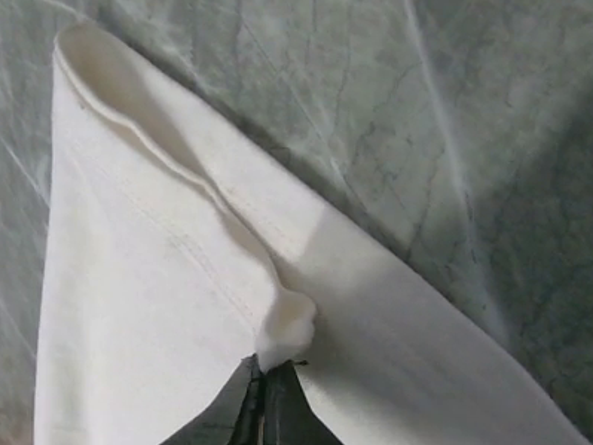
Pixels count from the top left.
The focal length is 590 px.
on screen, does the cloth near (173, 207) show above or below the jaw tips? In the photo, the cloth near (173, 207) is above the jaw tips.
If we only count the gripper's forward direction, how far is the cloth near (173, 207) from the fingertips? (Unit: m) Around 0.037 m to go.
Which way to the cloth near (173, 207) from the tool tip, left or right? Pretty sure it's left.
